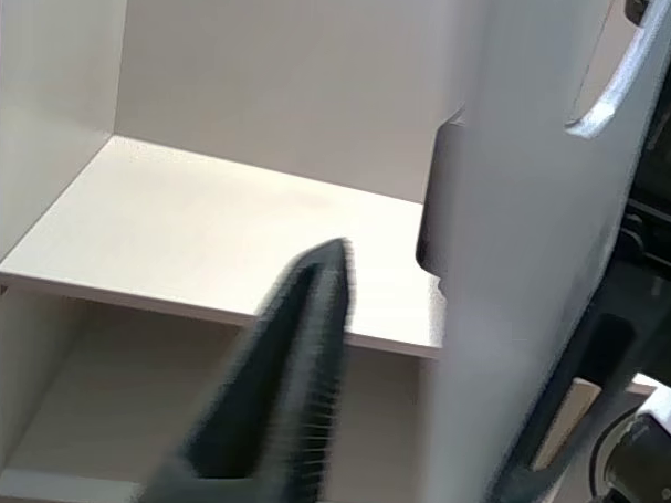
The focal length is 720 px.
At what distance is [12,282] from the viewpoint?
0.869 metres

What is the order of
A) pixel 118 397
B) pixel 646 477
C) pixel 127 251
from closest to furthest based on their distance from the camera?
pixel 646 477
pixel 127 251
pixel 118 397

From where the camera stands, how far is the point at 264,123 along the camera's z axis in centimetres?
124.7

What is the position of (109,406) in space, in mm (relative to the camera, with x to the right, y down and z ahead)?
(-339, 239, 1172)

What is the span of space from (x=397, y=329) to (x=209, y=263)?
26.1 cm

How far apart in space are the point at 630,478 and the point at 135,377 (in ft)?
3.221

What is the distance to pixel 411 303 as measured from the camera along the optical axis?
99.3 centimetres

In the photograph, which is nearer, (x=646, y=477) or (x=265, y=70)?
(x=646, y=477)

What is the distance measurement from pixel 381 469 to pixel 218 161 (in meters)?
0.574

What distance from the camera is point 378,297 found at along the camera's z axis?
983mm

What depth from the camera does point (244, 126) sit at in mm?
1250

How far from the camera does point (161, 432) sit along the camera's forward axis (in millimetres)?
1145

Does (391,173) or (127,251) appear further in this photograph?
(391,173)

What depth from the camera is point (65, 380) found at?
1.191m

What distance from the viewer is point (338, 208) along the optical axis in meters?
1.211

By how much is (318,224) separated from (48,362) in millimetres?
438

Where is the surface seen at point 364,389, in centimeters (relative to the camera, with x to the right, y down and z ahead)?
(5.3, 24.6, 128.9)

